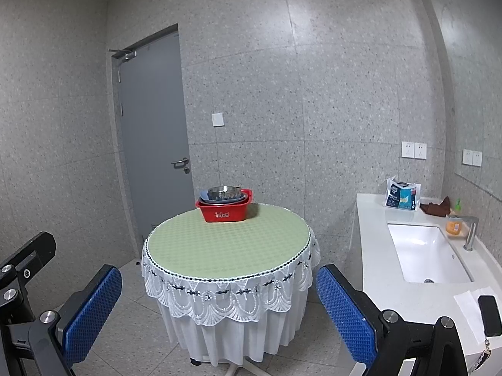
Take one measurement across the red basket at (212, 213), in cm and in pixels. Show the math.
Actual span ≈ 18.9 cm
Opposite edges: (202, 214), (249, 203)
Apparent span = √((249 − 202)² + (214 − 203)²) = 48 px
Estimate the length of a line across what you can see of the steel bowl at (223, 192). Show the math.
Actual span ≈ 13.6 cm
Opposite edges: (207, 195), (240, 190)
Apparent span = √((240 − 207)² + (195 − 190)²) = 33 px
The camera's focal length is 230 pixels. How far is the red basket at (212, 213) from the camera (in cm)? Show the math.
Distance from the camera = focal length × actual span ÷ apparent span = 230 × 18.9 ÷ 48 = 90.6 cm
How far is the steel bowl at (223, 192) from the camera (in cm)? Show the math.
Distance from the camera = focal length × actual span ÷ apparent span = 230 × 13.6 ÷ 33 = 94.8 cm
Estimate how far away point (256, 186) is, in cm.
154.1
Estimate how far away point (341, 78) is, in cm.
103.3
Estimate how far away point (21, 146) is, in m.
1.26
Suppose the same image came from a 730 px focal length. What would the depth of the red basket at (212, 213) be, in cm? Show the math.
Distance from the camera = focal length × actual span ÷ apparent span = 730 × 18.9 ÷ 48 = 287.4 cm
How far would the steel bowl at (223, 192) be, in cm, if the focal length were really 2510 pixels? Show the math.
Distance from the camera = focal length × actual span ÷ apparent span = 2510 × 13.6 ÷ 33 = 1034.4 cm
